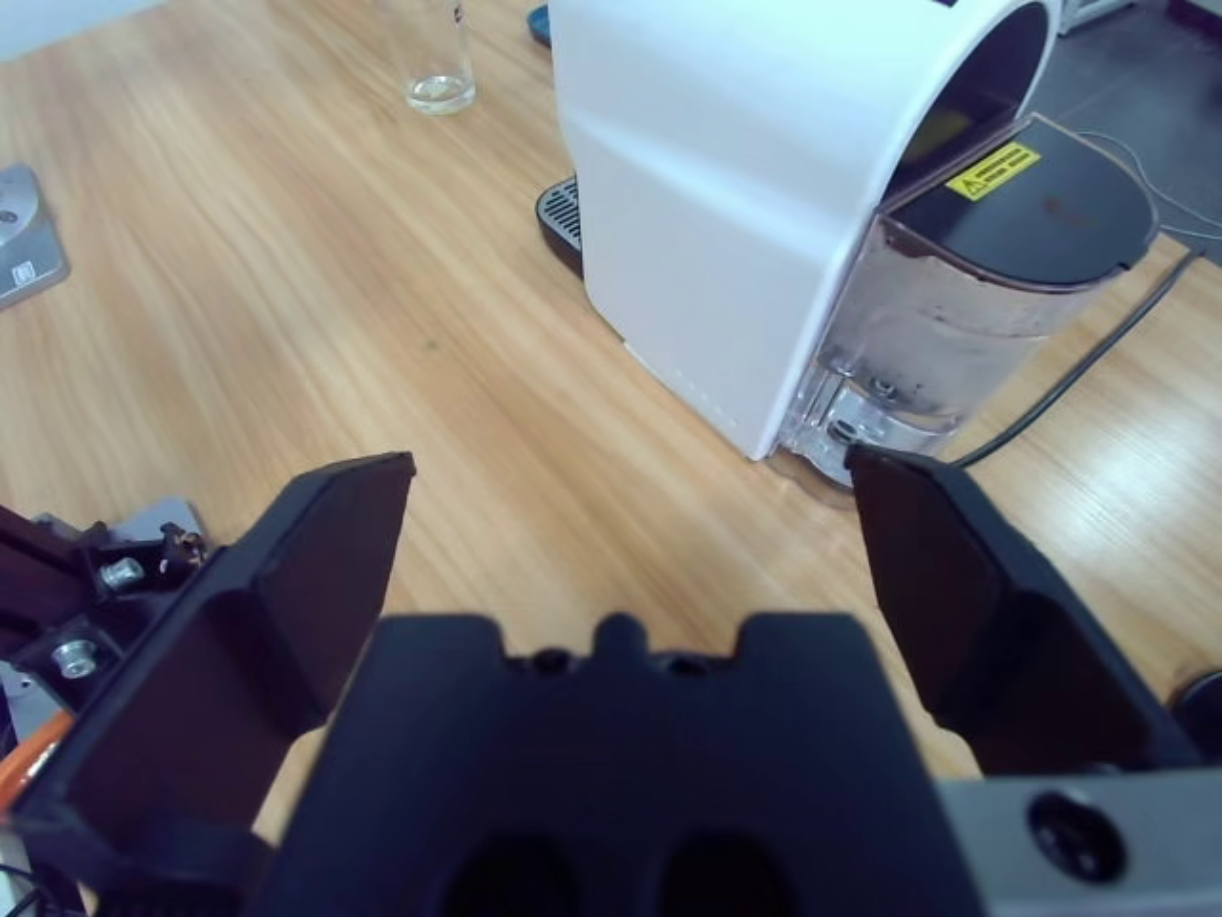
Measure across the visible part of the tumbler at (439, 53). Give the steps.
True size ≈ 6.7 cm
Opposite edges: (392, 60), (468, 49)
Size in the image = √((468 - 392)² + (60 - 49)²) = 77 px
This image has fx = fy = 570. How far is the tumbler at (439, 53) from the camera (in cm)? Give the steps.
Depth = focal length · true size / size in the image = 570 · 6.7 / 77 = 49.6 cm
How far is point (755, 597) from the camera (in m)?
0.298
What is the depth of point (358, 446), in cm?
34.2
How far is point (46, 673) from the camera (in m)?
0.238
